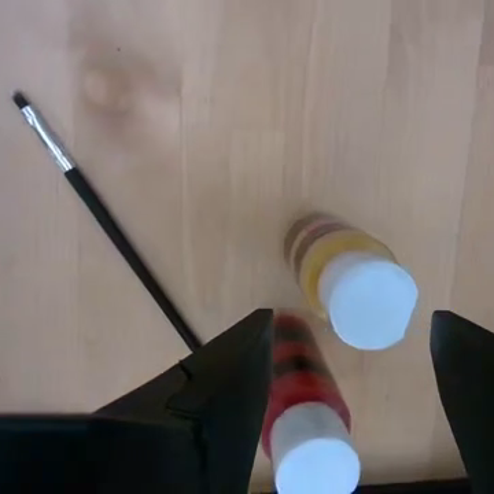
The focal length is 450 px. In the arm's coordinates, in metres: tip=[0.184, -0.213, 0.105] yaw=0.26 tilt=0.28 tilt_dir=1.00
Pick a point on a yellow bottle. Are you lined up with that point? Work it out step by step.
Yellow bottle: pixel (350, 279)
Spot straight below the gripper: (327, 302)
Gap right in the image ~ 0.007 m
Gap up in the image ~ 0.007 m
Image right, in the arm's axes = (cos(yaw), sin(yaw)) = (cos(0.26), sin(0.26)) = (0.966, 0.257)
Image up, in the arm's axes = (-sin(yaw), cos(yaw)) = (-0.257, 0.966)
Move = gap right * image right + gap up * image up = 0.007 * (0.966, 0.257) + 0.007 * (-0.257, 0.966) = (0.005, 0.009) m
New position = tip + move = (0.184, -0.213) + (0.005, 0.009) = (0.189, -0.204) m
Distance to move = sqrt(0.005**2 + 0.009**2) = 0.010 m
Lined up (within 0.02 m)? 0.010 < 0.02, so yes
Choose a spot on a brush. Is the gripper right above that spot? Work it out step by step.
Brush: pixel (109, 225)
Spot straight below the gripper: (327, 302)
Gap right in the image ~ -0.080 m
Gap up in the image ~ 0.016 m
Image right, in the arm's axes = (cos(yaw), sin(yaw)) = (cos(0.26), sin(0.26)) = (0.966, 0.257)
Image up, in the arm's axes = (-sin(yaw), cos(yaw)) = (-0.257, 0.966)
Move = gap right * image right + gap up * image up = -0.080 * (0.966, 0.257) + 0.016 * (-0.257, 0.966) = (-0.081, -0.005) m
New position = tip + move = (0.184, -0.213) + (-0.081, -0.005) = (0.103, -0.218) m
Distance to move = sqrt((-0.081)**2 + (-0.005)**2) = 0.081 m
Lined up (within 0.02 m)? 0.081 >= 0.02, so no
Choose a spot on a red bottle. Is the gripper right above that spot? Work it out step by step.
Red bottle: pixel (305, 404)
Spot straight below the gripper: (327, 302)
Gap right in the image ~ -0.003 m
Gap up in the image ~ -0.039 m
Image right, in the arm's axes = (cos(yaw), sin(yaw)) = (cos(0.26), sin(0.26)) = (0.966, 0.257)
Image up, in the arm's axes = (-sin(yaw), cos(yaw)) = (-0.257, 0.966)
Move = gap right * image right + gap up * image up = -0.003 * (0.966, 0.257) + (-0.039) * (-0.257, 0.966) = (0.007, -0.038) m
New position = tip + move = (0.184, -0.213) + (0.007, -0.038) = (0.191, -0.251) m
Distance to move = sqrt(0.007**2 + (-0.038)**2) = 0.039 m
Lined up (within 0.02 m)? 0.039 >= 0.02, so no
